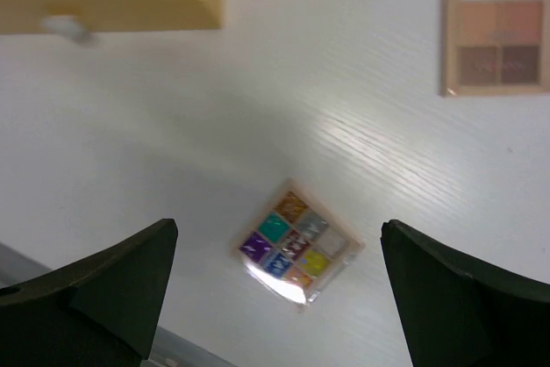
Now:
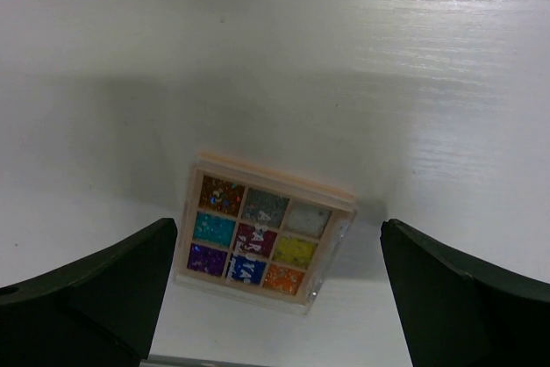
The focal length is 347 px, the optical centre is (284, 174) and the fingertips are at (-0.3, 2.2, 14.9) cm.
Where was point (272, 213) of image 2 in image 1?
[315, 231]
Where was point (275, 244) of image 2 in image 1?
[305, 252]
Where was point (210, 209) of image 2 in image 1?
[280, 213]
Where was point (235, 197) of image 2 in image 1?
[299, 211]
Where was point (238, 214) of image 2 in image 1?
[294, 223]
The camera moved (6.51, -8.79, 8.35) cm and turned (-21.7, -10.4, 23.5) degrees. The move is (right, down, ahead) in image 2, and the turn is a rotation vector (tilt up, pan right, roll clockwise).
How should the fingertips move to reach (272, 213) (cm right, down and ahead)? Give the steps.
Same point in image 1: (315, 231)
Lens distortion: small
Without the rotation = (315, 231) rotated by (21.7, 10.4, -23.5) degrees = (374, 69)
Parallax in y = 69 − 213 = -144 px
Pixels from centre = 69 − 174 = -105 px
Depth = (focal length × move down − pixels from centre × move ahead) / parallax = (347 × (-8.79) − (-105) × 8.35) / (-144) = (-3050.13 − (-876.75)) / (-144) = -2173.38 / (-144) = 15.1 cm
Right of the camera = (x − centre x) × depth / focal length = (272 − 284) × 15.1 / 347 = -0.5 cm
Down from the camera = (y − centre y) × depth / focal length = (213 − 174) × 15.1 / 347 = 1.7 cm
Offset = (right, down, depth) − fingertips = (-0.5, 1.7, 15.1) − (-0.3, 2.2, 14.9) = (-0.2, -0.5, 0.2) cm
Would closing now pinch that exact spot? maybe
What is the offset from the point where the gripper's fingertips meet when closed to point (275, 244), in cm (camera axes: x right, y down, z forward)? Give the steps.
Same point in image 1: (305, 252)
Lens distortion: small
Without the rotation = (305, 252) rotated by (21.7, 10.4, -23.5) degrees = (371, 94)
Parallax in y = 94 − 244 = -150 px
Pixels from centre = 94 − 174 = -80 px
Depth = (focal length × move down − pixels from centre × move ahead) / parallax = (347 × (-8.79) − (-80) × 8.35) / (-150) = (-3050.13 − (-668)) / (-150) = -2382.13 / (-150) = 15.9 cm
Right of the camera = (x − centre x) × depth / focal length = (275 − 284) × 15.9 / 347 = -0.4 cm
Down from the camera = (y − centre y) × depth / focal length = (244 − 174) × 15.9 / 347 = 3.2 cm
Offset = (right, down, depth) − fingertips = (-0.4, 3.2, 15.9) − (-0.3, 2.2, 14.9) = (-0.1, 1.0, 1.0) cm
Would closing now pinch that exact spot? maybe
